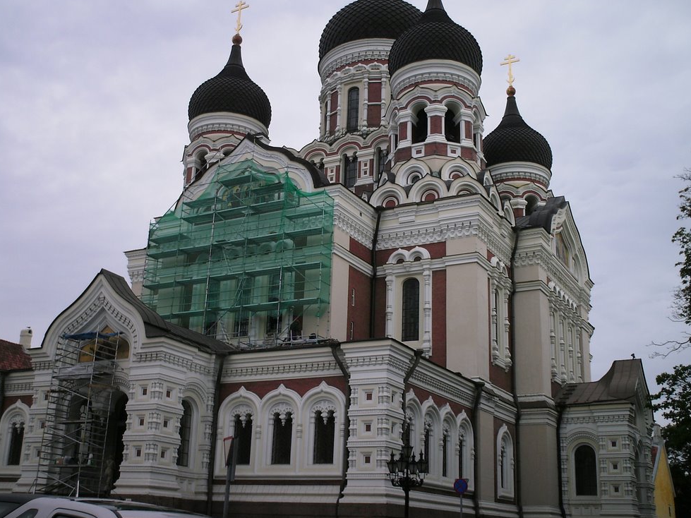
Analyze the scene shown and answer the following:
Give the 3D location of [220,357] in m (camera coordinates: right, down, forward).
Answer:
(-2.79, 2.20, 18.04)

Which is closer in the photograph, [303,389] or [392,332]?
[303,389]

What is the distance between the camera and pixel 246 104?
29.5m

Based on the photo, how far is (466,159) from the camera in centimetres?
2454

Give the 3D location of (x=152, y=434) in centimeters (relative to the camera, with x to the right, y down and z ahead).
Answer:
(-388, 352, 1623)

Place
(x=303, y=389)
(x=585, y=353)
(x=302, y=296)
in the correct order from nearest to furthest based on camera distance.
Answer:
(x=303, y=389) → (x=302, y=296) → (x=585, y=353)

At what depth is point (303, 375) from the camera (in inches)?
669

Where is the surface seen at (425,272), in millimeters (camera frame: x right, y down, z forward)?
(2172, 371, 21779)

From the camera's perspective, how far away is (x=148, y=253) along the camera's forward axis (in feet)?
74.2

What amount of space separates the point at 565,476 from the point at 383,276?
24.9ft

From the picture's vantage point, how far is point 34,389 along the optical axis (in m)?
18.8

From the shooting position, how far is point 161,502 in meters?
16.1

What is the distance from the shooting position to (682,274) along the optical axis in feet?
52.9

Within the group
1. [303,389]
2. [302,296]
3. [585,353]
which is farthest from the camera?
[585,353]

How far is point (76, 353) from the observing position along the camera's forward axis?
726 inches

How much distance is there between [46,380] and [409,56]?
14712 mm

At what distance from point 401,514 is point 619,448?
930cm

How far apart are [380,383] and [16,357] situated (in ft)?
53.5

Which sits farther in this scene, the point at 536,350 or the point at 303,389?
the point at 536,350

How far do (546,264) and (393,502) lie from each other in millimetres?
11567

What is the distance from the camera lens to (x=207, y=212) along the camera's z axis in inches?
885

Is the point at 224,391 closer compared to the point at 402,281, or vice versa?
the point at 224,391

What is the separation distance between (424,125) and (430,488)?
1262 cm
